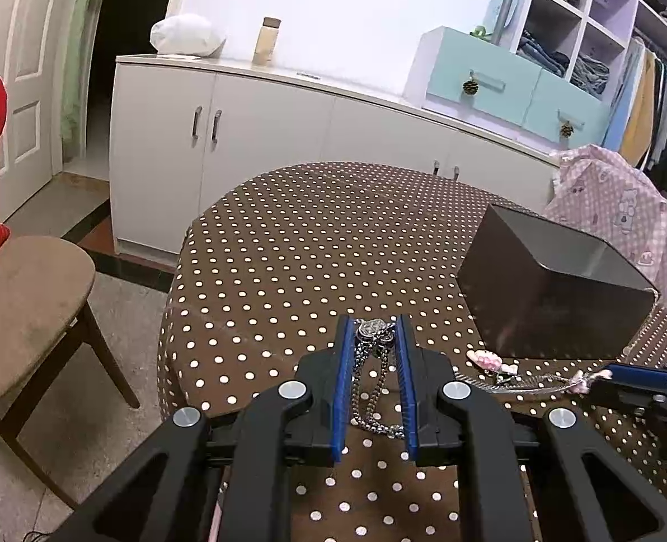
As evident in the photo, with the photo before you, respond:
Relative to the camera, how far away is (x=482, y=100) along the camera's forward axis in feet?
3.094

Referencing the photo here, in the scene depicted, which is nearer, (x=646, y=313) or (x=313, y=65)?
(x=646, y=313)

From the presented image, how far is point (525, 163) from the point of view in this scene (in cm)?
95.2

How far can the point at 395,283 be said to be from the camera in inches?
9.38

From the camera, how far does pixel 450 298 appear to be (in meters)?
0.239

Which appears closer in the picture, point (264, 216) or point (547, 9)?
point (264, 216)

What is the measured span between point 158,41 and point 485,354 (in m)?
1.404

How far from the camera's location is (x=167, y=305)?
0.597 feet

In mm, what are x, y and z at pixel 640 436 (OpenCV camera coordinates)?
(193, 118, 139)

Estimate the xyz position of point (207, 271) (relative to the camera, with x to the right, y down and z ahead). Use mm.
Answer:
(-77, 1, 202)

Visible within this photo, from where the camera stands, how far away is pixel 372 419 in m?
0.142

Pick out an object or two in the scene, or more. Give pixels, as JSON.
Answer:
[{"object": "chain", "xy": [372, 386]}, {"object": "wooden chair", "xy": [3, 318]}]

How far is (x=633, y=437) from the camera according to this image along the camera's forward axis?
0.455 ft

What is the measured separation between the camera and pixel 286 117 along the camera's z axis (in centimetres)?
92.1

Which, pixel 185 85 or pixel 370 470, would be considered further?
pixel 185 85

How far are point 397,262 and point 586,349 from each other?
160 mm

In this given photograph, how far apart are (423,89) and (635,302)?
1015 millimetres

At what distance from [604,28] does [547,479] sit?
57.82 inches
